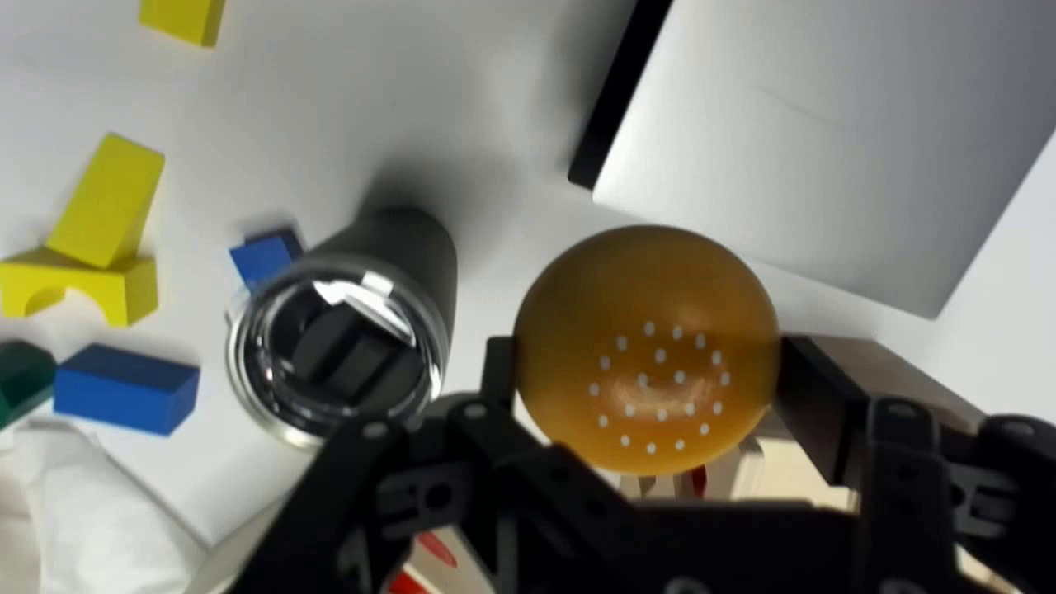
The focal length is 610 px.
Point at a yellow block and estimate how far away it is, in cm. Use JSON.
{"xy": [96, 233], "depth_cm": 30.0}
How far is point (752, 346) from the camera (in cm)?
14.9
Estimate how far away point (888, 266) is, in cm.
30.5
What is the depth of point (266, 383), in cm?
19.2
